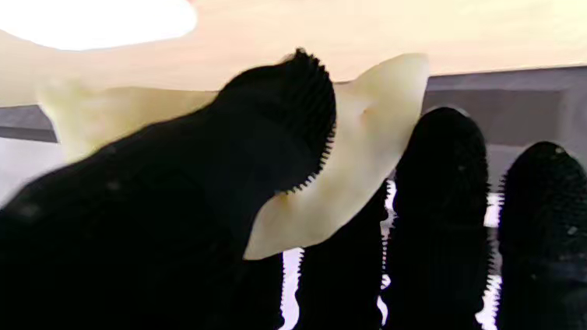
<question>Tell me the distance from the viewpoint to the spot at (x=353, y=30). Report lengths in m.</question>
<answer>0.332 metres</answer>
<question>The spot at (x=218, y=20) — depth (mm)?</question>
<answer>348 millimetres</answer>
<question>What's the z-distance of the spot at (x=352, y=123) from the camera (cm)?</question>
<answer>11.1 centimetres</answer>
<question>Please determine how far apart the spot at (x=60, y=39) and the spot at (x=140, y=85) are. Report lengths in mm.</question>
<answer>220 millimetres</answer>
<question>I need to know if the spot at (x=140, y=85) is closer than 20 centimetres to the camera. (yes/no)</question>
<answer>no</answer>
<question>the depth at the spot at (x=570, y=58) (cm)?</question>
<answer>32.7 centimetres</answer>
